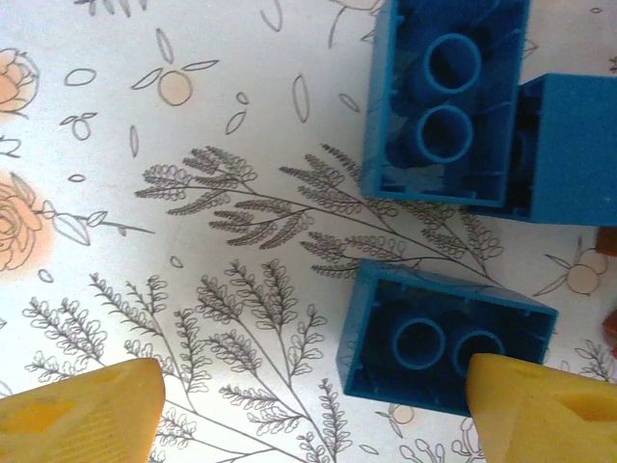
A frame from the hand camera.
After swapping the blue brick near (564, 153) with the blue lego near (446, 68), is the blue brick near (564, 153) on the left or right side of the blue lego near (446, 68), as seen by the camera?
=> Left
If the robot must leave behind whichever item appears nearer the bottom of the photo, which of the blue lego near (446, 68) or the blue brick near (564, 153) does it take?
=> The blue lego
A tray lid slides in from the camera's right side. Which is hidden last: the blue lego near (446, 68) or the blue brick near (564, 153)?
=> The blue lego
